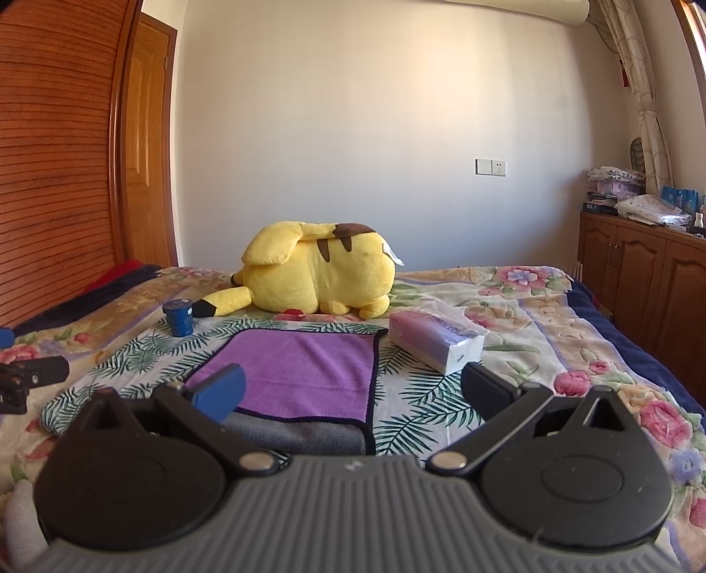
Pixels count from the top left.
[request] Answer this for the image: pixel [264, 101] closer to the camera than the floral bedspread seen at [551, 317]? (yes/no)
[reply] no
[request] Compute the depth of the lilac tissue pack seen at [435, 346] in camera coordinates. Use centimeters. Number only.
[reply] 47.5
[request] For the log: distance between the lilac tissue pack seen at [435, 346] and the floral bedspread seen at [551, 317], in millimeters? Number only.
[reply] 420
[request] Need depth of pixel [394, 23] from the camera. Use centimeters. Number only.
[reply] 134.2
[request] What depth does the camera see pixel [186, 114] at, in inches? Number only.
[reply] 64.3
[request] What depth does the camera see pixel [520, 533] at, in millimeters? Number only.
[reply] 35
